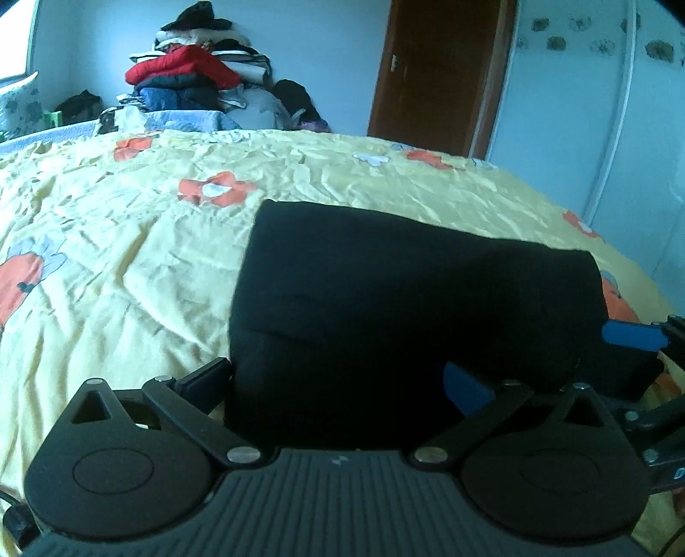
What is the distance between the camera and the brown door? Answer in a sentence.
Measured from the camera, the brown door is 2.038 meters away.

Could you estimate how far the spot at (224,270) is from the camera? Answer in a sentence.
The estimated depth of the spot at (224,270) from the camera is 0.211 meters.

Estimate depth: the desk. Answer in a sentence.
I can't spot any desk.

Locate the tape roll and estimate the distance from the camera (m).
I don't see any tape roll in this image.

